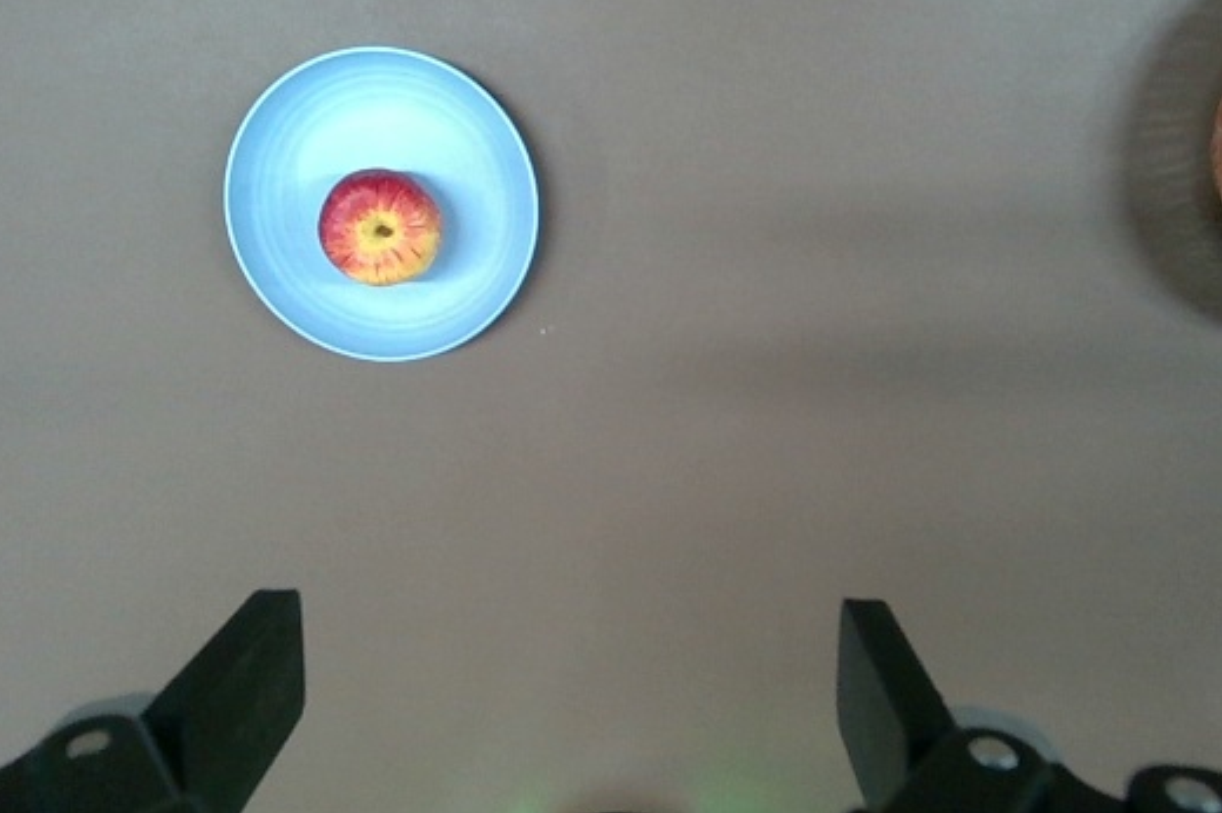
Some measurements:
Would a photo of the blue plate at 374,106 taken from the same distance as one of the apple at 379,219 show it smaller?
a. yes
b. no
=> b. no
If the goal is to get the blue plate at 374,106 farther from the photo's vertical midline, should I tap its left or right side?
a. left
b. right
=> b. right
